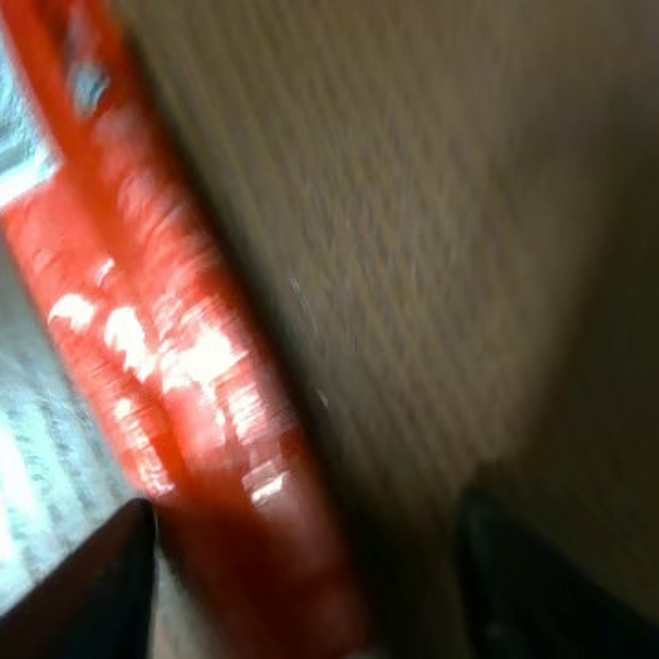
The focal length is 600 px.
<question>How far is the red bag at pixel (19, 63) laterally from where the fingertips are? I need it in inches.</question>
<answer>1.7 in left, more or less.</answer>
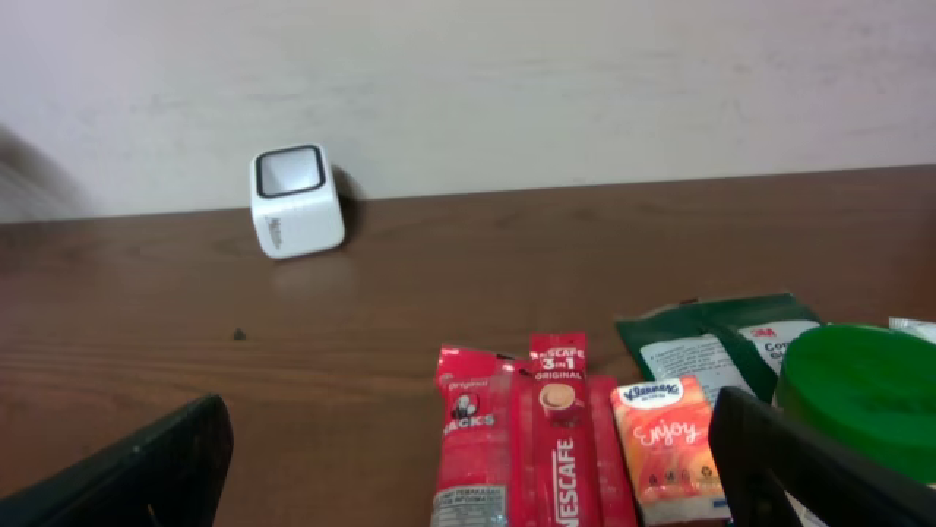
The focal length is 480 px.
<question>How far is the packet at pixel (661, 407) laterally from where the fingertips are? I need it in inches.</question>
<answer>4.3 in right, more or less.</answer>
